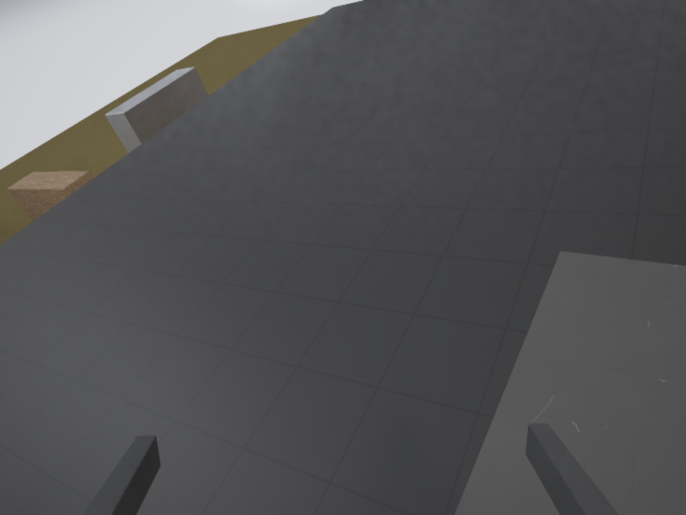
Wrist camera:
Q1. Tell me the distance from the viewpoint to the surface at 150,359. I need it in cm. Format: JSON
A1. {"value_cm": 28.0}

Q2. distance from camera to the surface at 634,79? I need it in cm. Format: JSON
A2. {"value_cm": 36.4}

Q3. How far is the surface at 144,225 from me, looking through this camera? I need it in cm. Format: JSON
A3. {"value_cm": 42.3}

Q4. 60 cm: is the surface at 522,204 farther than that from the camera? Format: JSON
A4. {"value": false}

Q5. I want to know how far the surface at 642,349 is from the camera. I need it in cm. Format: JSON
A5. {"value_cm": 19.3}

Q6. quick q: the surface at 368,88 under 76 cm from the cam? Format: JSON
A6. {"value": true}

